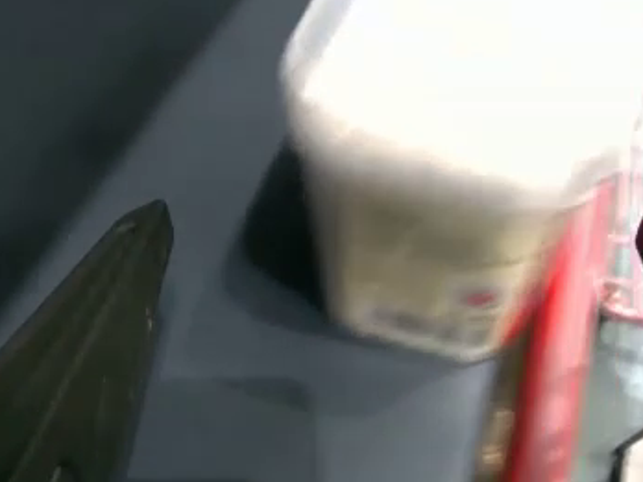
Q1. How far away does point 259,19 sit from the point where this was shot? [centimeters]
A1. 24.5 centimeters

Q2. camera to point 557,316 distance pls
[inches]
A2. 6.1 inches

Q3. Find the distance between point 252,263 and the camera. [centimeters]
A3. 18.3 centimeters

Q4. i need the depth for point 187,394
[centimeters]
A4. 16.1 centimeters

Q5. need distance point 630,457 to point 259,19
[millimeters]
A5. 801 millimeters

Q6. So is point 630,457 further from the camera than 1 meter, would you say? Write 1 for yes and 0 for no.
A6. 0

